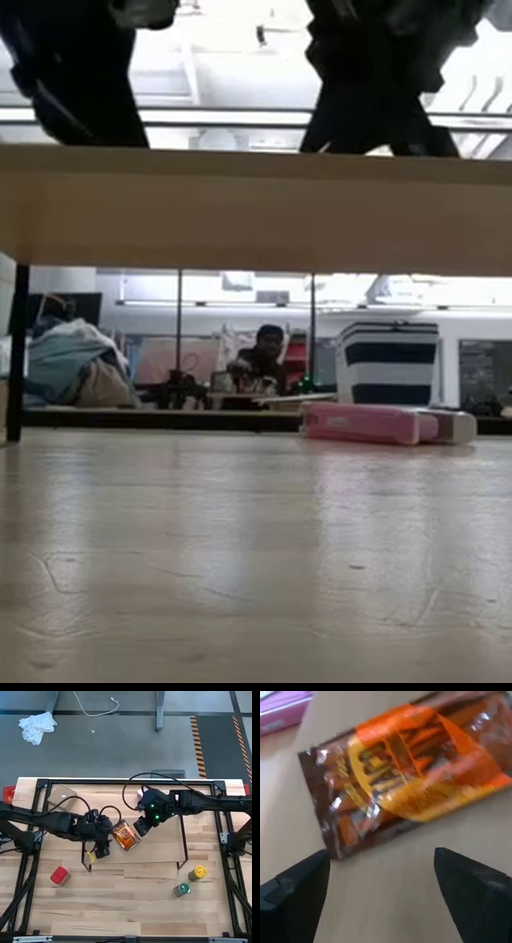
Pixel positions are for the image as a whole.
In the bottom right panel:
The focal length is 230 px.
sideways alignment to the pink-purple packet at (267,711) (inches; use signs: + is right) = -5.7
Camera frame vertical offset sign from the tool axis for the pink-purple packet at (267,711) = up
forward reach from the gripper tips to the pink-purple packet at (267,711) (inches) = 10.4
